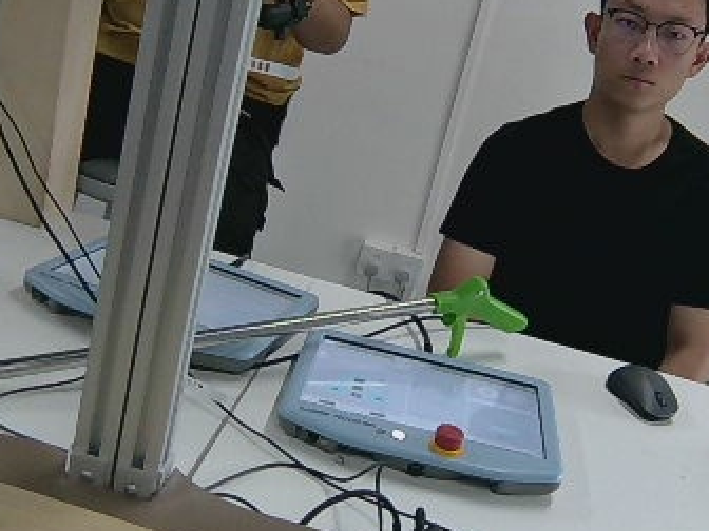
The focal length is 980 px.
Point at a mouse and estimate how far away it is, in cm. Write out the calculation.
Location: (631, 382)
Opposite edges: (620, 367), (671, 418)
Apparent span = √((671 - 620)² + (418 - 367)²) = 72 px
Real span ≈ 9.3 cm
Depth = focal length · real span / apparent span = 980 · 9.3 / 72 = 126.6 cm
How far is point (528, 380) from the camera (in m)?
1.156
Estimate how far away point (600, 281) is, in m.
1.557
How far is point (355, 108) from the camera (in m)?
2.548
